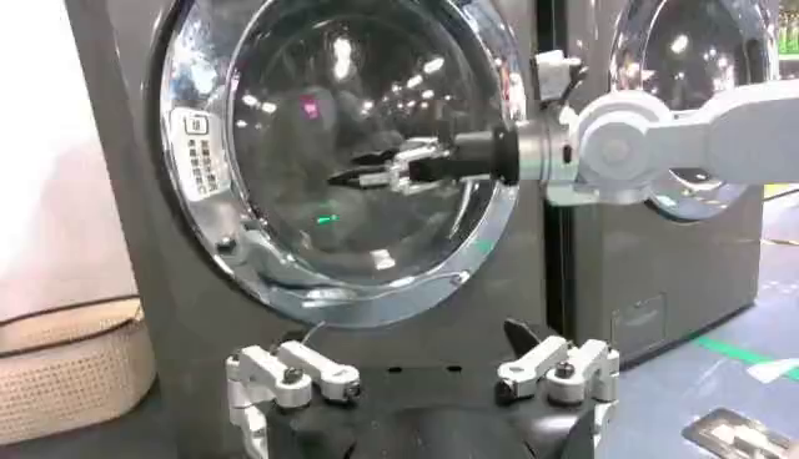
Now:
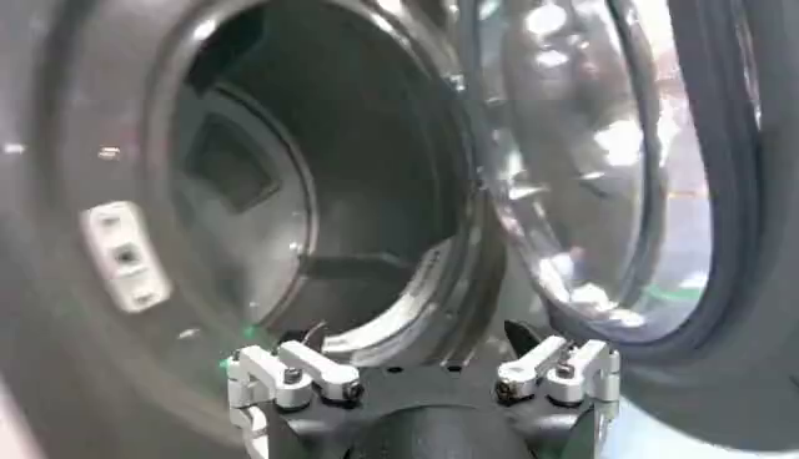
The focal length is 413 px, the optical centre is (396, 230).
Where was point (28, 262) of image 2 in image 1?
[137, 147]
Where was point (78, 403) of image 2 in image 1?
[147, 233]
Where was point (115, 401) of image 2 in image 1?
[166, 239]
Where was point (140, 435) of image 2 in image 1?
[175, 264]
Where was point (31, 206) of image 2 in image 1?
[143, 116]
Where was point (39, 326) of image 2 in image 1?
[136, 184]
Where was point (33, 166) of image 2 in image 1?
[148, 94]
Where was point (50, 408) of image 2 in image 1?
[135, 231]
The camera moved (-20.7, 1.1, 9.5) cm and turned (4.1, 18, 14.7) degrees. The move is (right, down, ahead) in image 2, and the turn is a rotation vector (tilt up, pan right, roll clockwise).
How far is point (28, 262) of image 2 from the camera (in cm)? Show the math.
Same point in image 1: (137, 147)
Lens distortion: small
Without the rotation = (137, 147) rotated by (-4.1, -18, -14.7) degrees = (-108, 265)
Shift in x = -108 − 28 = -136 px
Pixels from centre = -108 − 396 = -504 px
Depth = (focal length × move right − pixels from centre × move ahead) ÷ shift = (413 × (-20.7) − (-504) × 9.5) ÷ (-136) = (-8549.1 − (-4788)) ÷ (-136) = -3761.1 ÷ (-136) = 27.7 cm
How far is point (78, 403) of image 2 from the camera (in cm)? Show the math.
Same point in image 1: (147, 233)
Lens distortion: small
Without the rotation = (147, 233) rotated by (-4.1, -18, -14.7) degrees = (-66, 371)
Shift in x = -66 − 78 = -144 px
Pixels from centre = -66 − 396 = -462 px
Depth = (focal length × move right − pixels from centre × move ahead) ÷ shift = (413 × (-20.7) − (-462) × 9.5) ÷ (-144) = (-8549.1 − (-4389)) ÷ (-144) = -4160.1 ÷ (-144) = 28.9 cm
